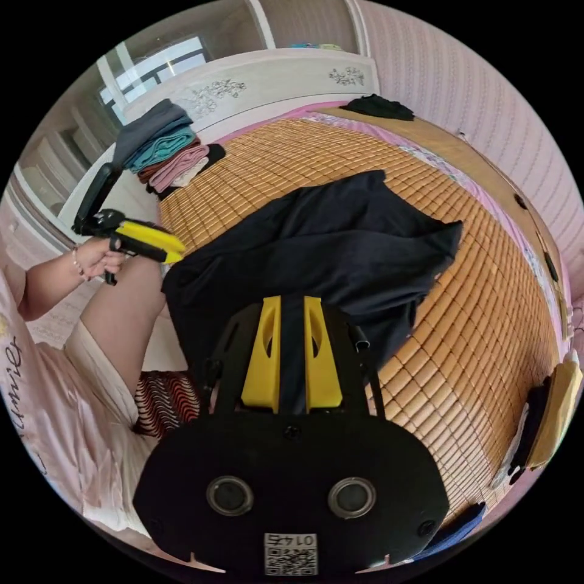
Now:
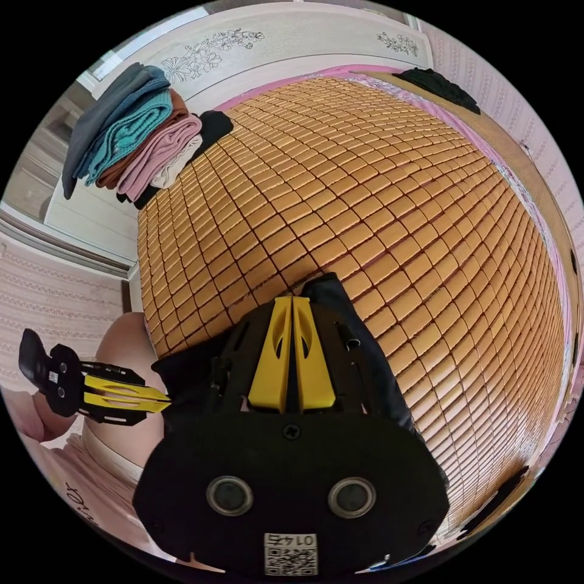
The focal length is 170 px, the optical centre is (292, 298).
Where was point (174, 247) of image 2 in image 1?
[191, 210]
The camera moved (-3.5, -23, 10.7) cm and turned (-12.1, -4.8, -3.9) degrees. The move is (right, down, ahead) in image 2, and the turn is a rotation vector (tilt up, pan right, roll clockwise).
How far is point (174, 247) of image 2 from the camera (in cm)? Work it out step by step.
Same point in image 1: (191, 210)
Lens distortion: too large to triangulate
Estimated depth ~ 20.7 cm
